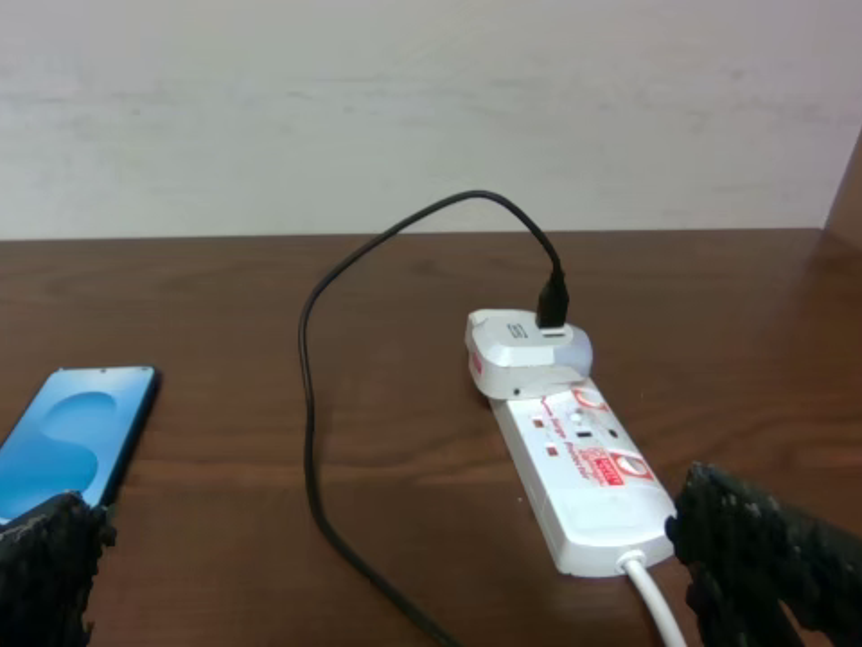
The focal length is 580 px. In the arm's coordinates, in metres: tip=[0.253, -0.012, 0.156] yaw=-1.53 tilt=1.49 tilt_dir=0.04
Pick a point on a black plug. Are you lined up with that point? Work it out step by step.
Black plug: pixel (555, 295)
Spot straight below the gripper: below the picture
Offset right in the picture ≈ 0.114 m
Offset up in the picture ≈ 0.241 m
Picture right, in the arm's axes = (cos(yaw), sin(yaw)) = (cos(-1.53), sin(-1.53)) = (0.041, -0.999)
Picture up, in the arm's axes = (-sin(yaw), cos(yaw)) = (0.999, 0.041)
Move = offset right * picture right + offset up * picture up = 0.114 * (0.041, -0.999) + 0.241 * (0.999, 0.041) = (0.245, -0.104) m
Target = tip + move = (0.253, -0.012) + (0.245, -0.104) = (0.498, -0.116) m
Distance to move = sqrt(0.245^2 + (-0.104)^2) = 0.266 m
Lined up (within 0.02 m)? 0.266 >= 0.02, so no
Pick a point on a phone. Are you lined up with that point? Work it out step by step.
Phone: pixel (69, 446)
Spot straight below the gripper: below the picture
Offset right in the picture ≈ -0.167 m
Offset up in the picture ≈ 0.190 m
Picture right, in the arm's axes = (cos(yaw), sin(yaw)) = (cos(-1.53), sin(-1.53)) = (0.041, -0.999)
Picture up, in the arm's axes = (-sin(yaw), cos(yaw)) = (0.999, 0.041)
Move = offset right * picture right + offset up * picture up = -0.167 * (0.041, -0.999) + 0.190 * (0.999, 0.041) = (0.183, 0.175) m
Target = tip + move = (0.253, -0.012) + (0.183, 0.175) = (0.436, 0.163) m
Distance to move = sqrt(0.183^2 + 0.175^2) = 0.253 m
Lined up (within 0.02 m)? 0.253 >= 0.02, so no
